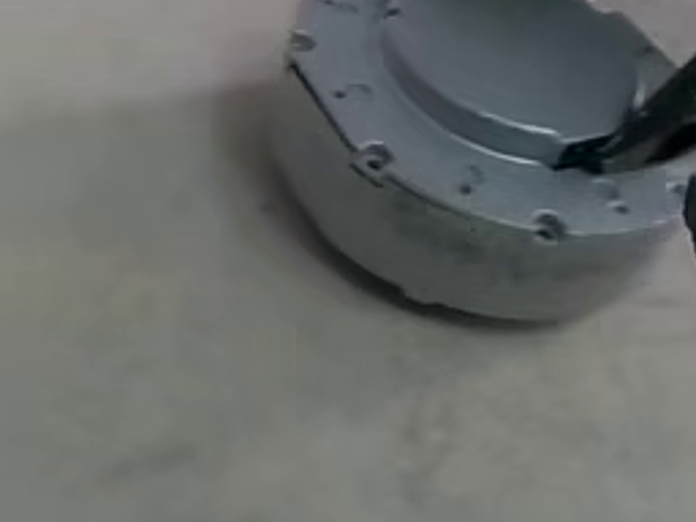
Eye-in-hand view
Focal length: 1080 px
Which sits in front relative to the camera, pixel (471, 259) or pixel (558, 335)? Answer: Pixel (471, 259).
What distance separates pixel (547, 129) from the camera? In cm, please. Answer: Approx. 21.4 cm.
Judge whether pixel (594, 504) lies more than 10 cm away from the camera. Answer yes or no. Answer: Yes.
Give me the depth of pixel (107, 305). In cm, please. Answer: Approx. 21.7 cm.
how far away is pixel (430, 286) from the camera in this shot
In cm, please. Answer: Approx. 22.2 cm.
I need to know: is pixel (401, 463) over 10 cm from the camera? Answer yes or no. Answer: Yes.
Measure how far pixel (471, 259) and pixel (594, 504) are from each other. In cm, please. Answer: Approx. 5.1 cm.
